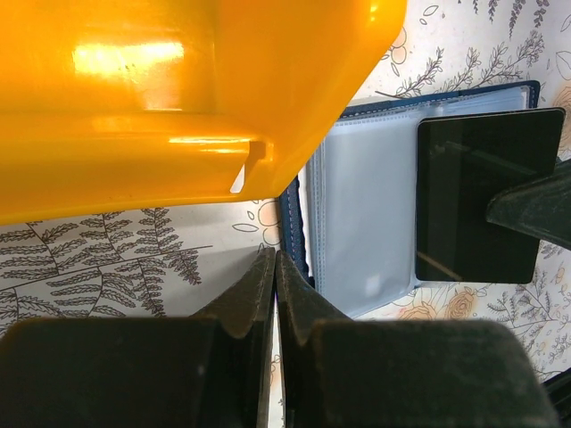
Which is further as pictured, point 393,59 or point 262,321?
point 393,59

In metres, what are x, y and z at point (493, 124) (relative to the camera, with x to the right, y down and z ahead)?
(0.090, -0.039, 0.145)

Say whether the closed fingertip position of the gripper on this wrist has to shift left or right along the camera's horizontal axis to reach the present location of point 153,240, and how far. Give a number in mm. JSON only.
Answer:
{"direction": "left", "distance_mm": 44}

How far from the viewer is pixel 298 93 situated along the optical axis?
0.247ft

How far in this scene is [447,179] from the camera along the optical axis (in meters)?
0.160

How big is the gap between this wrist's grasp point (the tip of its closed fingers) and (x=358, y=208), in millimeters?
44

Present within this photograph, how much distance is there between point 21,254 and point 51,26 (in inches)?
2.73

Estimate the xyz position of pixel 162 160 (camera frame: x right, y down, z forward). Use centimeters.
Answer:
(-2.7, -1.3, 8.0)

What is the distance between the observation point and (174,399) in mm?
29

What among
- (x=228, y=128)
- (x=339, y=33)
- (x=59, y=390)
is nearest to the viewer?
(x=59, y=390)

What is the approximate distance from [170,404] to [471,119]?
0.525 ft

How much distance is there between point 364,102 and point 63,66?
113mm

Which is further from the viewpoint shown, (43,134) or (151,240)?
(151,240)

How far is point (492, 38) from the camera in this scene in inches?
6.94

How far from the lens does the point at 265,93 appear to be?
88mm

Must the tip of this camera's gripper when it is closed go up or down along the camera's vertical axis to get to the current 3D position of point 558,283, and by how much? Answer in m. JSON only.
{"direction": "down", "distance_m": 0.036}

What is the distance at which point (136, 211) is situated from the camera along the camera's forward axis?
12.2 centimetres

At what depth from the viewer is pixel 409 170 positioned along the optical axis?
163 mm

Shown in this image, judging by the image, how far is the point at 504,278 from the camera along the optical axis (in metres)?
0.171

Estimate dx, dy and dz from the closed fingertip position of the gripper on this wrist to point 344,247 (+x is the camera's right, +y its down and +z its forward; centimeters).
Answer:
(3.2, -0.4, 0.9)

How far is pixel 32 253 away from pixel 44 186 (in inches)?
2.03

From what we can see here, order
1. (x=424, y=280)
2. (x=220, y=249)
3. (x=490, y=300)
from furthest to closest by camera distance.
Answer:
(x=490, y=300) → (x=424, y=280) → (x=220, y=249)

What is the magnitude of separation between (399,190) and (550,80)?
0.441ft

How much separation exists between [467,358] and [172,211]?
11.3cm

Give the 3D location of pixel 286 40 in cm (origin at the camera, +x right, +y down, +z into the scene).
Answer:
(0.2, -3.8, 7.5)

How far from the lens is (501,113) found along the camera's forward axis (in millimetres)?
143

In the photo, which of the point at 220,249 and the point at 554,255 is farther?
the point at 554,255
